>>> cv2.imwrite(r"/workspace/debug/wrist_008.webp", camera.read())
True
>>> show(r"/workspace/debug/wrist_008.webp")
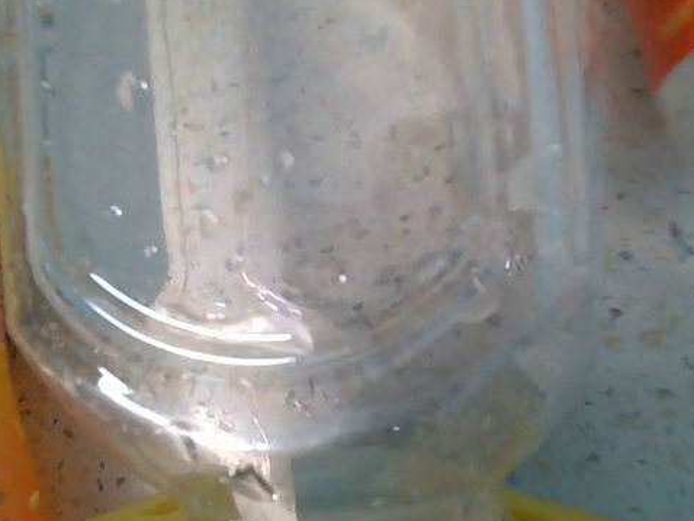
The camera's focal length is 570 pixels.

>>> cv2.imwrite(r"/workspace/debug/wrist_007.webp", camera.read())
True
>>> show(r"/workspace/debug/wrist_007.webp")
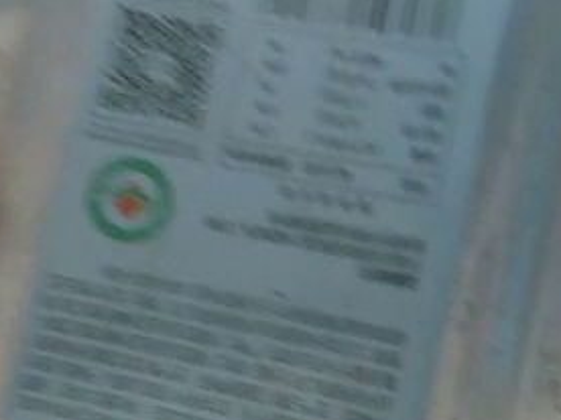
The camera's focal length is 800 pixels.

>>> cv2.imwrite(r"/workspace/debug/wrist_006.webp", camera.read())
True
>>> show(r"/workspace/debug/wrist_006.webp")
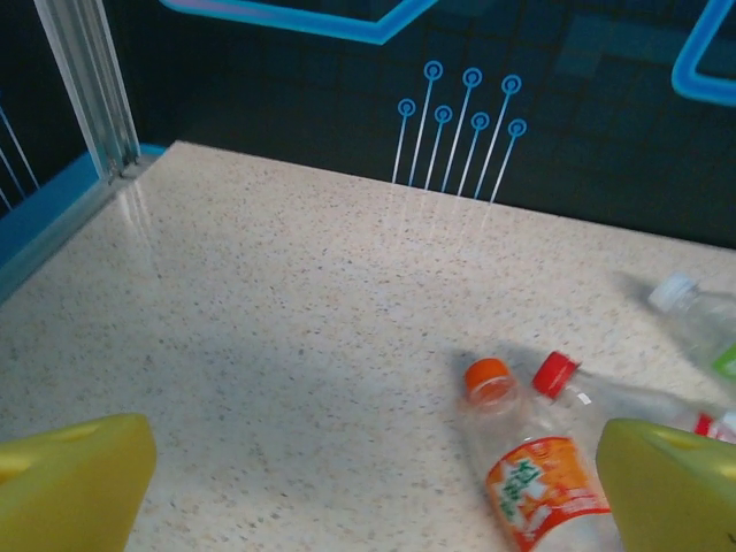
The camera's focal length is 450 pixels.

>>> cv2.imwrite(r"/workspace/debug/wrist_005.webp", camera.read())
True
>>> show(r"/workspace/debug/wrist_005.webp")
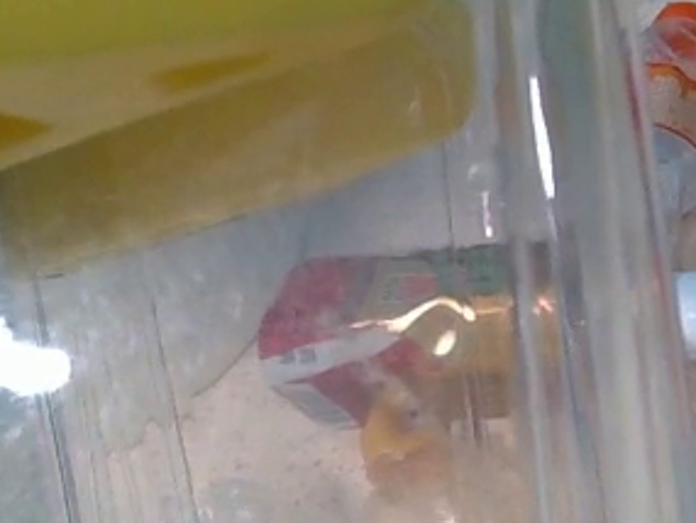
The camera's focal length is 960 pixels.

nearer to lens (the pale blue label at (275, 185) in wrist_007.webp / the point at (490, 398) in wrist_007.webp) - The pale blue label at (275, 185) in wrist_007.webp
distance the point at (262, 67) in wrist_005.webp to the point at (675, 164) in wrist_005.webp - 343 millimetres
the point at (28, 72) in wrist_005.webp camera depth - 40 millimetres
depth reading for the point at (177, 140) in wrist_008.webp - 119 millimetres
